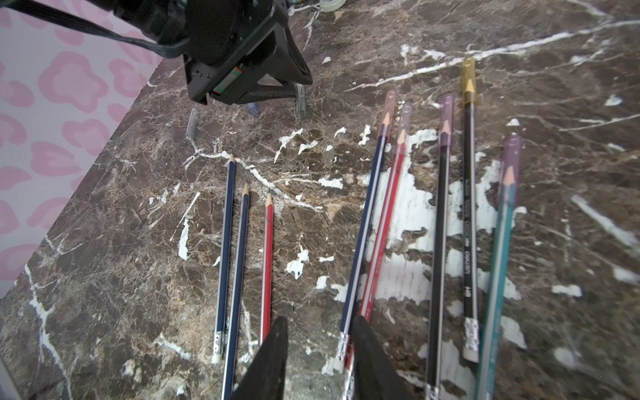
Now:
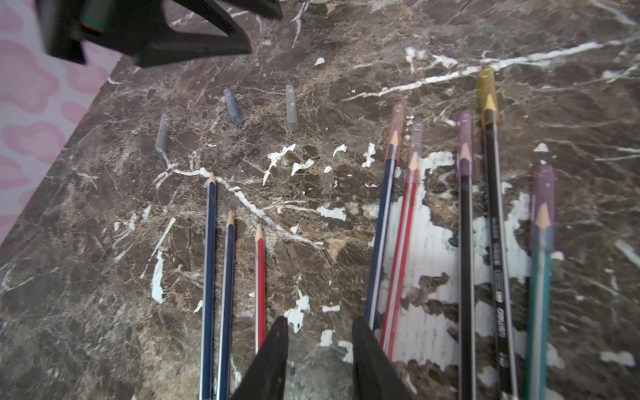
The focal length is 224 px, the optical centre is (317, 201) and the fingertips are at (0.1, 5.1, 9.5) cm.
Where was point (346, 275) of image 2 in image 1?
[341, 232]
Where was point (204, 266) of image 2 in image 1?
[223, 229]
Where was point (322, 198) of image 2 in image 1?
[323, 171]
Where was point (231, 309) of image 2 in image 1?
[243, 262]
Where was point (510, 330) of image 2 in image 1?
[474, 269]
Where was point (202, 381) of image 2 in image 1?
[217, 319]
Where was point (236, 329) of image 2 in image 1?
[247, 278]
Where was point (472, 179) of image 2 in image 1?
[450, 149]
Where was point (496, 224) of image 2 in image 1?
[468, 184]
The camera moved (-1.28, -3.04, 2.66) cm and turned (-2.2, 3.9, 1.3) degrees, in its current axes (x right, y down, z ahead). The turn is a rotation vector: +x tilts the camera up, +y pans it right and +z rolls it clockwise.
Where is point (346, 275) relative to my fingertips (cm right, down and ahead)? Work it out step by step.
In image 1: (341, 232)
Lens distortion: small
Without the rotation = (341, 232) rotated by (2.2, -3.9, -1.3) degrees = (326, 223)
Parallax in y = 223 − 275 = -52 px
Pixels from centre = 223 − 201 = 22 px
Depth = (focal length × move down − pixels from centre × move ahead) ÷ parallax = (224 × (-3.04) − 22 × 2.66) ÷ (-52) = (-680.96 − 58.52) ÷ (-52) = -739.48 ÷ (-52) = 14.2 cm
Right of the camera ≈ 1.9 cm
Down from the camera ≈ 4.4 cm
Offset = (right, down, depth) − fingertips = (1.9, 4.4, 14.2) − (0.1, 5.1, 9.5) = (1.8, -0.7, 4.7) cm
Would the fingertips close on that exact spot? no
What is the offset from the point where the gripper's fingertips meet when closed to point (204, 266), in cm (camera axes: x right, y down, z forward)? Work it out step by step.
In image 1: (223, 229)
Lens distortion: small
Without the rotation = (223, 229) rotated by (2.2, -3.9, -1.3) degrees = (206, 223)
Parallax in y = 223 − 266 = -43 px
Pixels from centre = 223 − 201 = 22 px
Depth = (focal length × move down − pixels from centre × move ahead) ÷ parallax = (224 × (-3.04) − 22 × 2.66) ÷ (-43) = (-680.96 − 58.52) ÷ (-43) = -739.48 ÷ (-43) = 17.2 cm
Right of the camera ≈ -8.6 cm
Down from the camera ≈ 4.7 cm
Offset = (right, down, depth) − fingertips = (-8.6, 4.7, 17.2) − (0.1, 5.1, 9.5) = (-8.7, -0.4, 7.7) cm
Would the fingertips close on that exact spot? no
